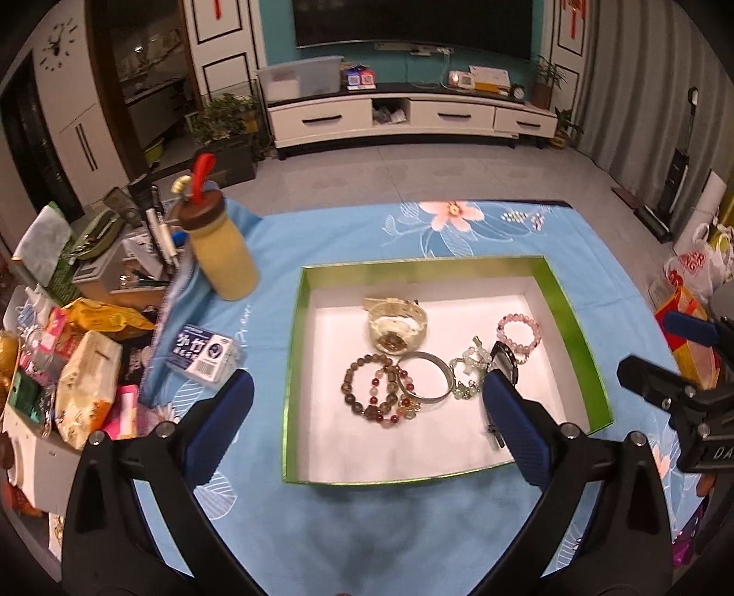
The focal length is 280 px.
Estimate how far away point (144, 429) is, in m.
0.20
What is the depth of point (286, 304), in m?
0.35
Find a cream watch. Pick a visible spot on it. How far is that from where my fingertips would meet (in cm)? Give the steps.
Where the fingertips would meet: pixel (366, 363), depth ≈ 13.1 cm
Cream watch: pixel (396, 323), depth ≈ 27.3 cm
Ahead = object depth - fingertip depth = 27.3 - 13.1 = 14.2 cm
Right of the fingertips ≈ 2.9 cm
Down from the fingertips ≈ -0.2 cm
Straight-line distance = √(ahead² + right² + down²) = √(14.2² + 2.9² + (-0.2)²) = 14.5 cm
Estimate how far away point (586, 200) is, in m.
1.34
